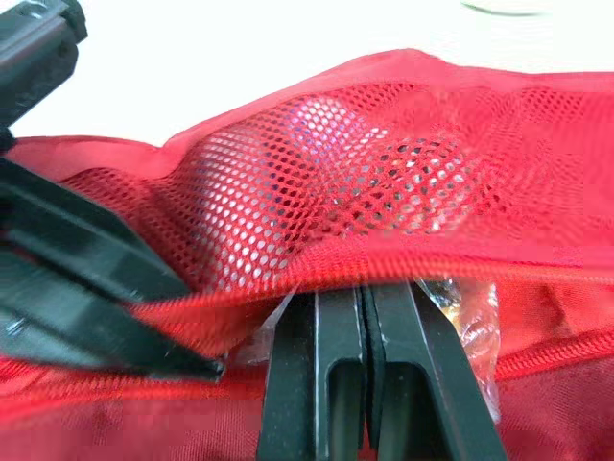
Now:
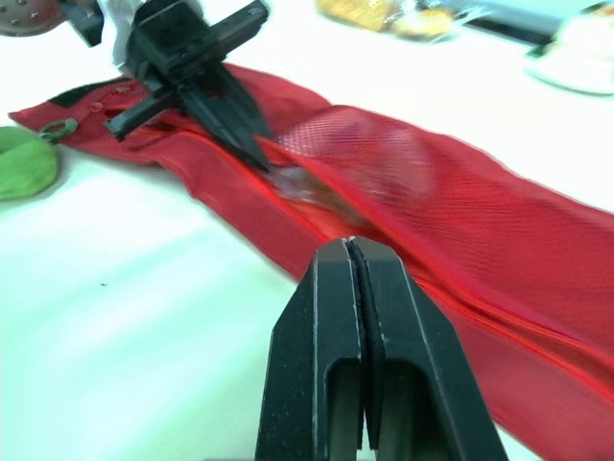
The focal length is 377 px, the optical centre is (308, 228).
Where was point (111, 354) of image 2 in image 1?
out of view
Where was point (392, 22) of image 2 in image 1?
out of view
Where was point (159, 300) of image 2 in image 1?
out of view
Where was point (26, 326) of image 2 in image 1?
out of view
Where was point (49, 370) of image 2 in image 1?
out of view
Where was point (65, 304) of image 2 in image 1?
out of view
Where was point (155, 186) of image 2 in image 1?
out of view
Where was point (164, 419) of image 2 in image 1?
out of view
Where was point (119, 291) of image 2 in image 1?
out of view
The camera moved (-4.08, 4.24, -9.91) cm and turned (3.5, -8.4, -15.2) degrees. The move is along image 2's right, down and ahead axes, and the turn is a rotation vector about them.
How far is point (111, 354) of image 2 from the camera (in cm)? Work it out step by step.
Match in image 1: out of view, so can't triangulate
Depth: about 14.5 cm
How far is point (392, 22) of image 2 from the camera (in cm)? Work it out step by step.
Match in image 1: out of view, so can't triangulate
Depth: about 48.6 cm
